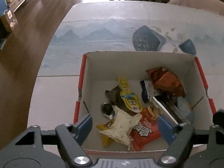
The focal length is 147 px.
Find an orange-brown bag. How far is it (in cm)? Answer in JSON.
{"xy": [165, 80], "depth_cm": 31.4}
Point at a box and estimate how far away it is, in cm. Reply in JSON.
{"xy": [199, 69], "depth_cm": 31.9}
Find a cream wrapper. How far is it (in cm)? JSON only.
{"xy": [121, 126], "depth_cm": 27.2}
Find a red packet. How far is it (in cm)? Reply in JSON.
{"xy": [144, 130], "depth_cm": 30.0}
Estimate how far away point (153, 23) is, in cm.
57.1
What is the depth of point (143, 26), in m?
0.555
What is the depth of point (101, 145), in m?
0.306
